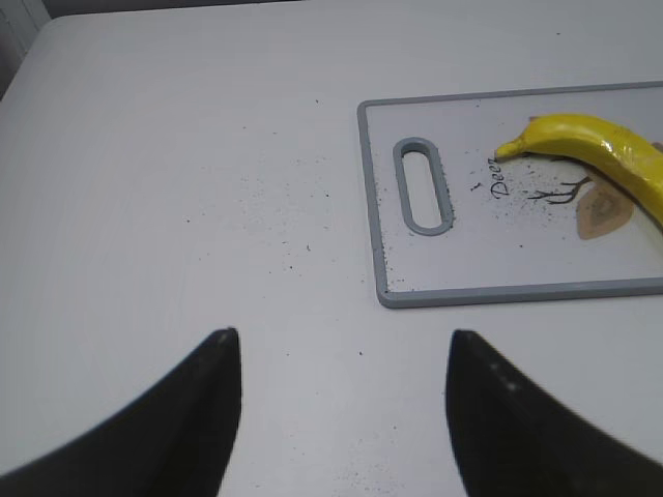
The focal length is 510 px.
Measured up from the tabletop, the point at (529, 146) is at 0.8 inches.
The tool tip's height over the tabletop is 8.5 inches.
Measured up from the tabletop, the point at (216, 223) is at 0.0 inches.
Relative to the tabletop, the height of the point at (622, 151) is 1.4 inches.
